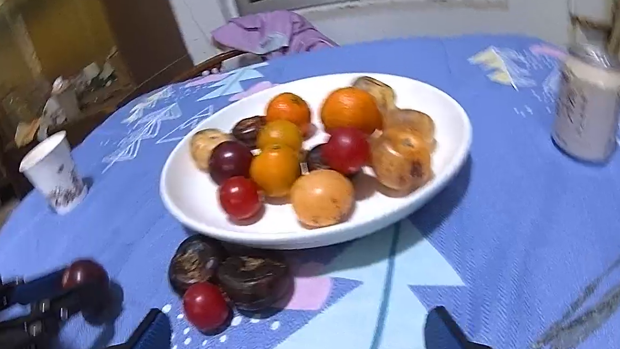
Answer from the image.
| breadth of the red cherry tomato located at <240, 194> (cm) | 3 |
| the small red tomato located at <347, 149> span across (cm) | 3 |
| the white oval plate depth (cm) | 27 |
| the red cherry tomato located at <240, 194> distance to camera (cm) | 23 |
